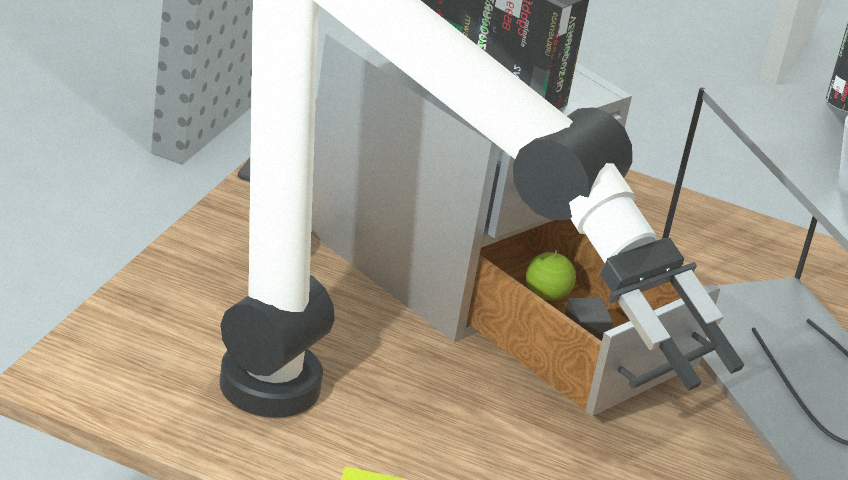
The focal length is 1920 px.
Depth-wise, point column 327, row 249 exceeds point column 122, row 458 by 0.39 metres.
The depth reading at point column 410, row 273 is 2.46 metres.
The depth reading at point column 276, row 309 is 2.20 metres.
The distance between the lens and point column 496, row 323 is 2.41 metres.
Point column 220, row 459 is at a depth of 2.18 metres.
